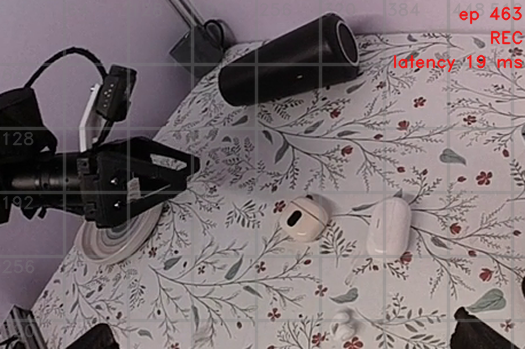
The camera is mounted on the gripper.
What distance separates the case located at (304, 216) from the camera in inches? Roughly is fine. 16 in
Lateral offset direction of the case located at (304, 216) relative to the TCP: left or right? Right
